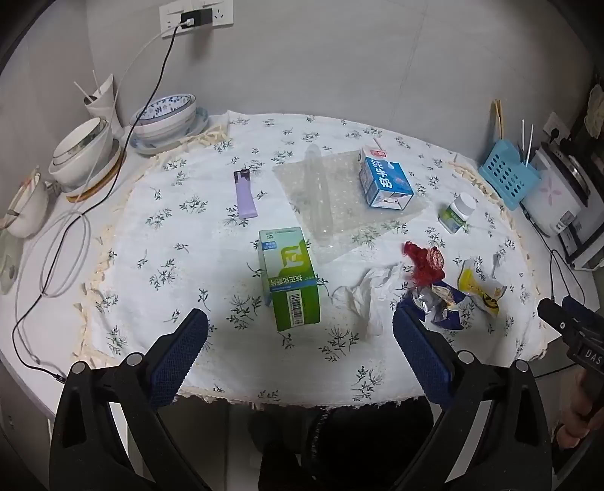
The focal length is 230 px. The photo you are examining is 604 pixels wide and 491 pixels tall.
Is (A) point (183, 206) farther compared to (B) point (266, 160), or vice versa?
(B) point (266, 160)

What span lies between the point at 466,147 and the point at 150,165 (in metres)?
0.785

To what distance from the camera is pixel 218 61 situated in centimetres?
36.1

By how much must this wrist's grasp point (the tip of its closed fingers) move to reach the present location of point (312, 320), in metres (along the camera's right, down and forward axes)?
(0.014, 0.041, 0.107)

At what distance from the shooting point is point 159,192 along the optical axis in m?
0.329

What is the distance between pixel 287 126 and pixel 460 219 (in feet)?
1.296

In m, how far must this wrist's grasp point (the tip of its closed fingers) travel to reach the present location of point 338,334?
0.141

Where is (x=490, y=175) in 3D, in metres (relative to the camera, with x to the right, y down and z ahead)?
(0.523, -0.202, 0.454)

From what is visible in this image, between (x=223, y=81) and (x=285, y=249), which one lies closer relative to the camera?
(x=285, y=249)

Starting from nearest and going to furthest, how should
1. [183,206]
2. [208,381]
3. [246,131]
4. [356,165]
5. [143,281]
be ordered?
1. [208,381]
2. [143,281]
3. [183,206]
4. [356,165]
5. [246,131]

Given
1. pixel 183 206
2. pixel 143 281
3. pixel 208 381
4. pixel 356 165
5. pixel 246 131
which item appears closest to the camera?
pixel 208 381

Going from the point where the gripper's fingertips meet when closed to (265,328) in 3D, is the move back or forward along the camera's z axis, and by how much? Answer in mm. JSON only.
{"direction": "forward", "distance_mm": 117}

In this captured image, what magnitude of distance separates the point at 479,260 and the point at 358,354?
0.287 meters

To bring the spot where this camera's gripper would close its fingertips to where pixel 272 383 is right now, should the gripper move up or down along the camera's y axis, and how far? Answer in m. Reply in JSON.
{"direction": "down", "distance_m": 0.107}

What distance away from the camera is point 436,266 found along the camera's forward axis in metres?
0.271

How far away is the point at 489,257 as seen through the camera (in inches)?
12.98

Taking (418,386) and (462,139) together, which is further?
(462,139)

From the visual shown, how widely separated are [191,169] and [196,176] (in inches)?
1.04

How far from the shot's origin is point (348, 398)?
0.698 feet

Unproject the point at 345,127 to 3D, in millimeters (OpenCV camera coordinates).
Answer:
(106, -280, 481)

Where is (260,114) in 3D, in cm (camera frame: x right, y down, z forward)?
(-9.3, -31.7, 48.1)

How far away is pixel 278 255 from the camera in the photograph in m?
0.243

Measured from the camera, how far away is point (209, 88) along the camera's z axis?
41.7cm

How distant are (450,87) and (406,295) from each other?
1.630ft

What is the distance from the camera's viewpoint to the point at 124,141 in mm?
428

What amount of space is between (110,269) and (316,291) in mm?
295

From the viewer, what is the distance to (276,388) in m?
0.213
